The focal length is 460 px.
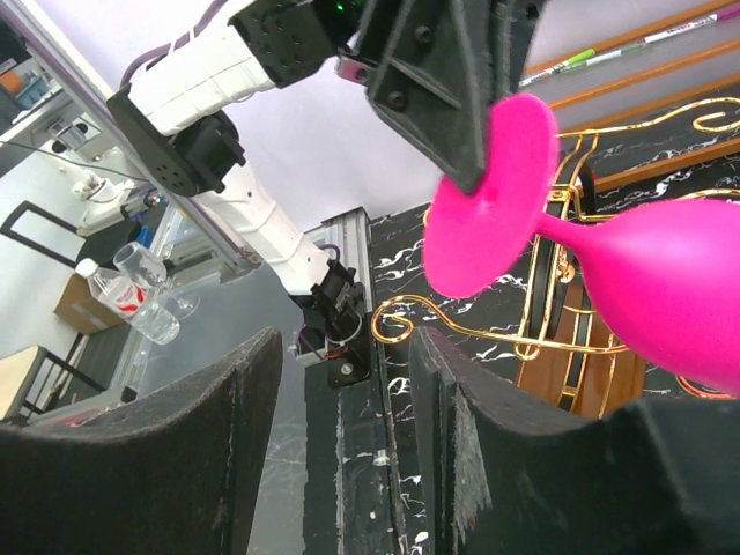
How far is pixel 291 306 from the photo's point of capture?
855 mm

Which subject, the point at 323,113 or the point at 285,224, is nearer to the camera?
the point at 285,224

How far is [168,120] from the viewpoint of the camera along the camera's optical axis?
439mm

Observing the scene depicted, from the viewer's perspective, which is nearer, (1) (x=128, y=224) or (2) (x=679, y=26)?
(2) (x=679, y=26)

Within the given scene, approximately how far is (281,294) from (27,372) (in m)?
1.52

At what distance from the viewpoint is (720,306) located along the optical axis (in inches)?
6.15

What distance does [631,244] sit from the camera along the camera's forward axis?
6.77 inches

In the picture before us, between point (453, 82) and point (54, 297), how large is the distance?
2.89m

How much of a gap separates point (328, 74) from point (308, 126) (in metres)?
0.10

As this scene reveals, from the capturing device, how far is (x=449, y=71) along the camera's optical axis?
0.19 meters

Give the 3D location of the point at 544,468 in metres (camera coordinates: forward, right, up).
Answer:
(0.050, 0.019, -0.021)

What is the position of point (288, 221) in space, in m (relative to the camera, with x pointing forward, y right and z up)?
(0.599, -0.108, 0.079)

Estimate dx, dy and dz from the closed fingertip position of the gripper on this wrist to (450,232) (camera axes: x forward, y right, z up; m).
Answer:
(0.030, 0.039, 0.036)

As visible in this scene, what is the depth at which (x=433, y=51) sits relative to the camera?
0.20 m

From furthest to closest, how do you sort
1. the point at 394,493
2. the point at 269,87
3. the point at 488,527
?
the point at 394,493 > the point at 269,87 > the point at 488,527

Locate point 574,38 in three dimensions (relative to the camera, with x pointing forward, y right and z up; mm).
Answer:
(719, 325, 388)

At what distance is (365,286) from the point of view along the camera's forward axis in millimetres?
795

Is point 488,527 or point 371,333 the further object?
point 371,333

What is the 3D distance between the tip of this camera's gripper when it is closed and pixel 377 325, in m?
0.58

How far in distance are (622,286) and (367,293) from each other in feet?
2.02

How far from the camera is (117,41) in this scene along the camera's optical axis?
2.318ft

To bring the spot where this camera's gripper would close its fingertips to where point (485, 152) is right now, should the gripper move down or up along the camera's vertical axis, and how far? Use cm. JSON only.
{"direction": "up", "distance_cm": 6.5}

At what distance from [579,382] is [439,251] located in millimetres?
423

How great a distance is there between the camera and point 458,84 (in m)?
0.18

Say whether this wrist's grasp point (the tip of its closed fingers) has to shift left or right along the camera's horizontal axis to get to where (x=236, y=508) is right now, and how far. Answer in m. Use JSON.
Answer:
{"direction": "left", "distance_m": 0.020}

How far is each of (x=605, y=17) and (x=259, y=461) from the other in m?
0.83

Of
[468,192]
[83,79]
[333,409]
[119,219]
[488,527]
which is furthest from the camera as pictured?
[119,219]
